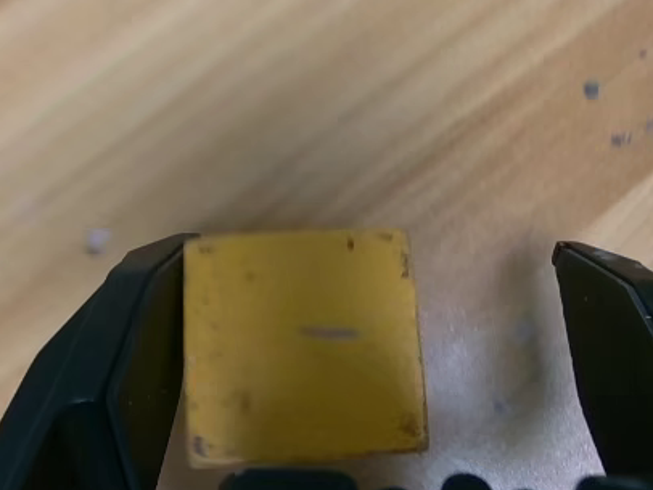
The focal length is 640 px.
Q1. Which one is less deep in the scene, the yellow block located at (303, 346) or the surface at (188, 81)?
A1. The yellow block located at (303, 346)

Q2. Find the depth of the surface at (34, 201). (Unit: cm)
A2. Roughly 14.9 centimetres

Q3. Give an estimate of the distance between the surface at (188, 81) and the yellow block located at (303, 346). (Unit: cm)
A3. Roughly 8.4 centimetres

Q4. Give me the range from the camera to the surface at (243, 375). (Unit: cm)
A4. Roughly 9.7 centimetres

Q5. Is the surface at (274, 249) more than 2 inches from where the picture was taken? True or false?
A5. True

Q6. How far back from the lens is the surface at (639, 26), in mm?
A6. Roughly 151 millimetres

